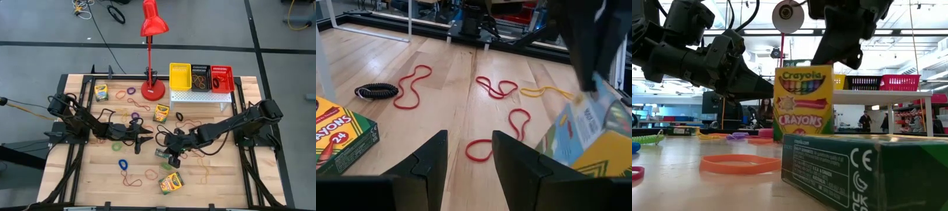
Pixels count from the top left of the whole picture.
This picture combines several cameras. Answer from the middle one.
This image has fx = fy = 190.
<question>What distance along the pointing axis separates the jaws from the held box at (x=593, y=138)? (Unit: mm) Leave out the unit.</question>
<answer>10</answer>
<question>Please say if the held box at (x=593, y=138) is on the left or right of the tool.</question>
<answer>right</answer>
